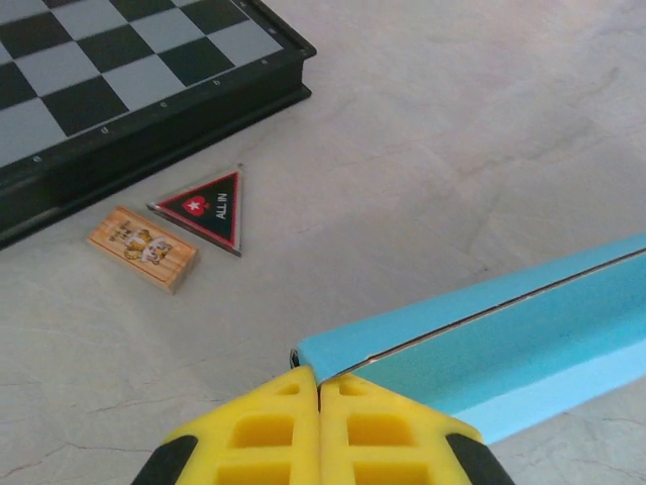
What depth would a depth sensor at the camera report for the wooden tile at pixel [142, 248]?
Options: 0.23 metres | 0.40 metres | 0.69 metres | 0.13 metres
0.23 metres
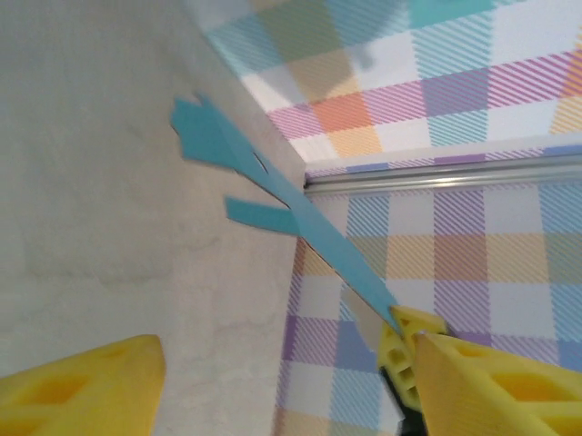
What depth would a depth sensor at the camera report for point [132, 119]?
Options: 0.26 metres | 0.37 metres
0.37 metres
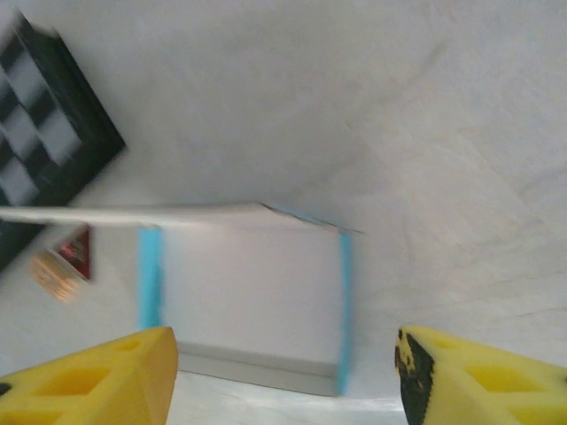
What depth would a depth sensor at the camera report for point [376, 85]?
Options: 0.16 metres | 0.29 metres
0.29 metres
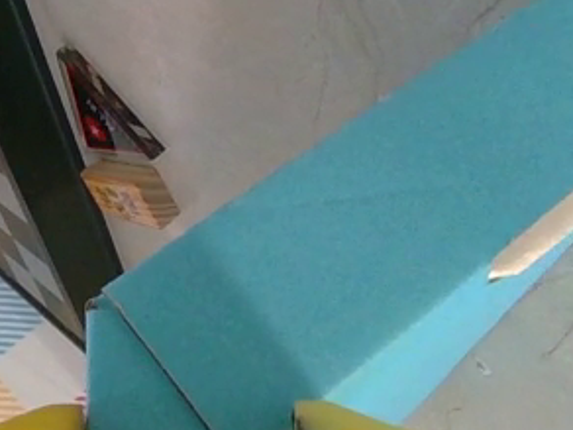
What depth would a depth sensor at the camera report for the box at pixel [440, 189]?
Options: 0.08 metres | 0.17 metres | 0.25 metres | 0.12 metres
0.12 metres
